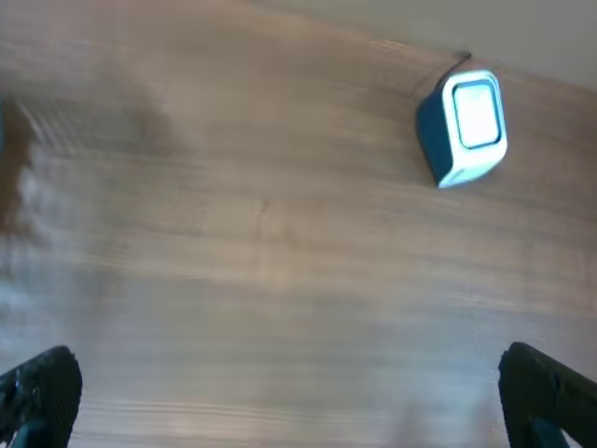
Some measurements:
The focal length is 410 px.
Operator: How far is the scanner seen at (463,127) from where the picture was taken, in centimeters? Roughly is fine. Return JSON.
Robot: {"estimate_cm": 49}
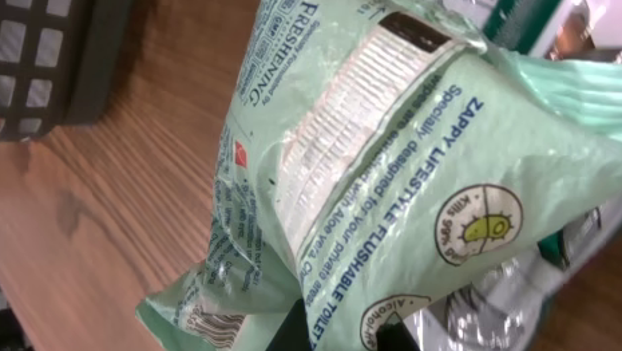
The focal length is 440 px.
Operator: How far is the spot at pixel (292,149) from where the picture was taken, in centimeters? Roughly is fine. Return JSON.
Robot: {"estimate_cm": 9}
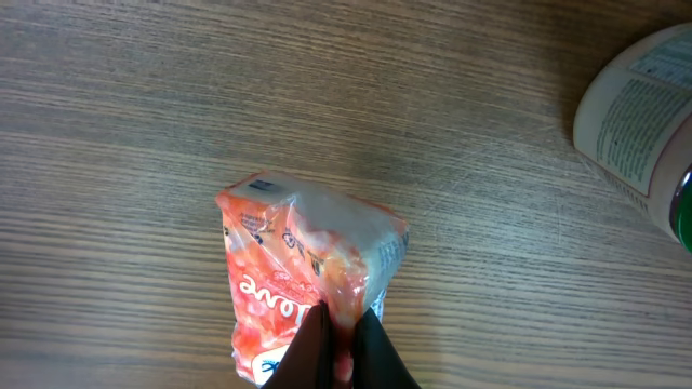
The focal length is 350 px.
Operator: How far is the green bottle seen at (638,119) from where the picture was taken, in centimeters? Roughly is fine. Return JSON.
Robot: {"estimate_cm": 12}
